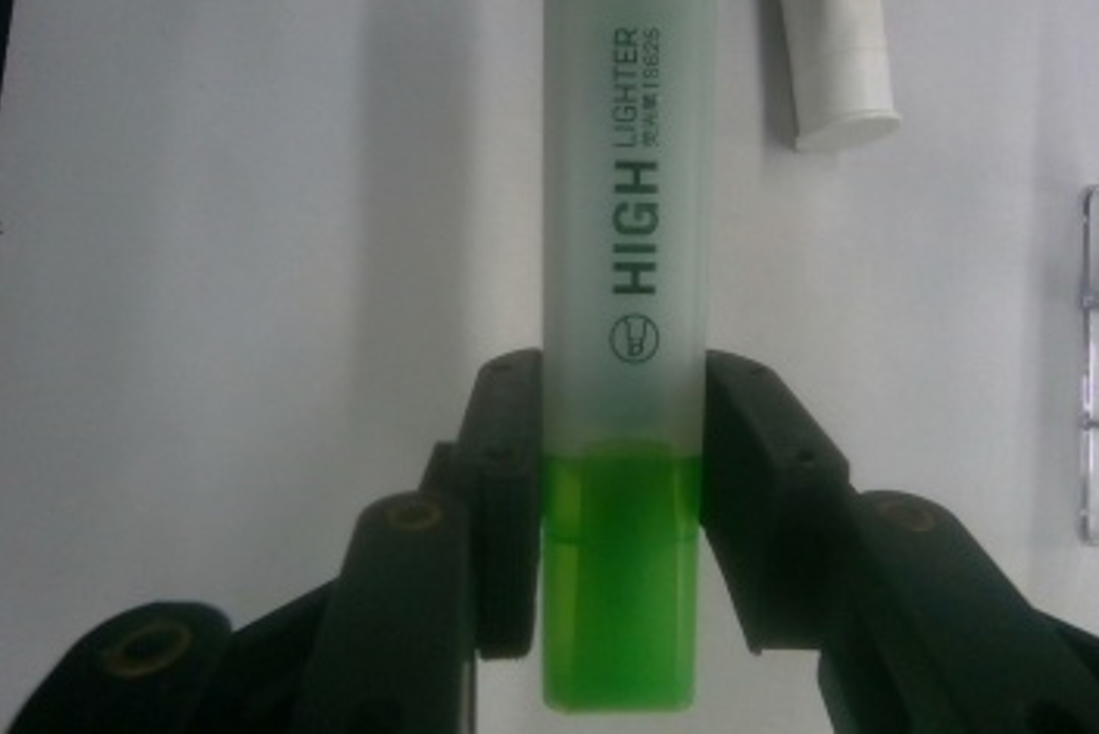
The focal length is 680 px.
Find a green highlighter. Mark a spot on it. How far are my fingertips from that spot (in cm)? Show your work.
Where the fingertips would meet: at (614, 399), depth ≈ 11.2 cm
Green highlighter: at (629, 32), depth ≈ 7.5 cm
Ahead = object depth - fingertip depth = 7.5 - 11.2 = -3.7 cm
Right of the fingertips ≈ -0.1 cm
Down from the fingertips ≈ -4.3 cm
Total distance = √(ahead² + right² + down²) = √((-3.7)² + (-0.1)² + (-4.3)²) = 5.7 cm
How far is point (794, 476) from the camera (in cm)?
6.8
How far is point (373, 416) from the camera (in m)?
0.150
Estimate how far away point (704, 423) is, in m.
0.086
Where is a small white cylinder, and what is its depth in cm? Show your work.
Position in the image: (850, 117)
Edges: (792, 69), (885, 59)
Apparent size = √((885 - 792)² + (69 - 59)²) = 94 px
Real size ≈ 2.3 cm
Depth = focal length · real size / apparent size = 680 · 2.3 / 94 = 16.6 cm
